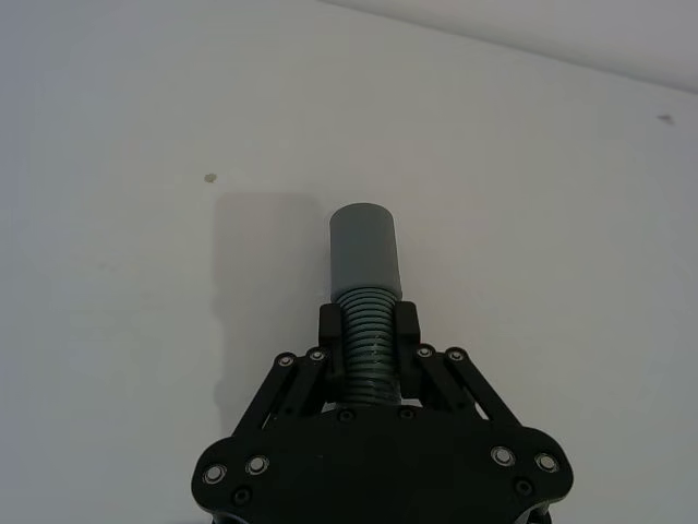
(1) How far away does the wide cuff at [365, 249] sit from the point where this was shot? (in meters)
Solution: approx. 0.177 m
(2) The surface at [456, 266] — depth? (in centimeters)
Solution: approx. 22.2 cm
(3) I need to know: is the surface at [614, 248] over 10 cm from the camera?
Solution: yes
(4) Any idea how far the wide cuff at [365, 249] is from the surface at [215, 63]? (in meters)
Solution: approx. 0.161 m
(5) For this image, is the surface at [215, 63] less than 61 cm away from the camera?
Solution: yes
